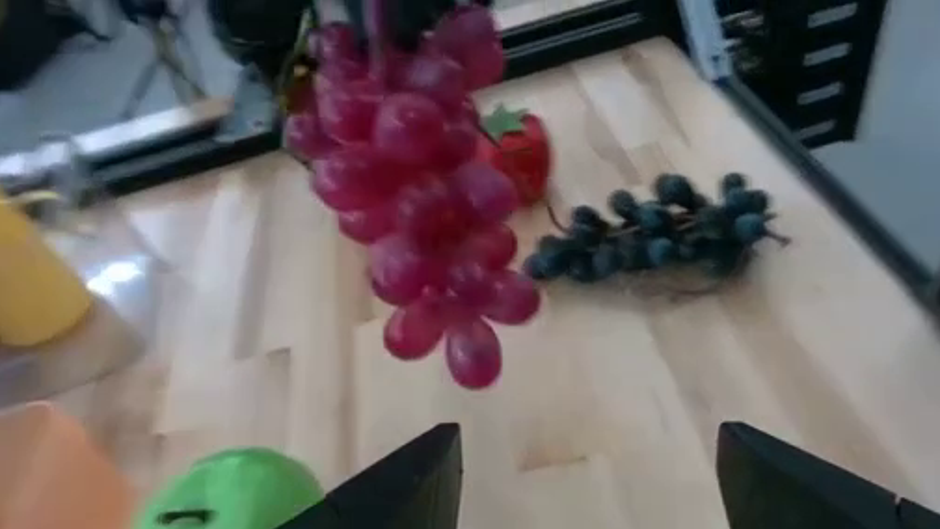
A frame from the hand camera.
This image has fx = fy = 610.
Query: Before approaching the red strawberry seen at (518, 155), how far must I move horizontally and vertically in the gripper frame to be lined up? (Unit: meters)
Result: left: 0.024 meters / up: 0.032 meters
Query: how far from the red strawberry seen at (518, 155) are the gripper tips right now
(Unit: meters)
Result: 0.336 meters
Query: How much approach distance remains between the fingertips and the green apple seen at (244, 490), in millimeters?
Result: 116 millimeters
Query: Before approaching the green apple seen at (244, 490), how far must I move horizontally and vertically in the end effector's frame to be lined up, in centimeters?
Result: left: 13.2 centimeters / down: 8.9 centimeters
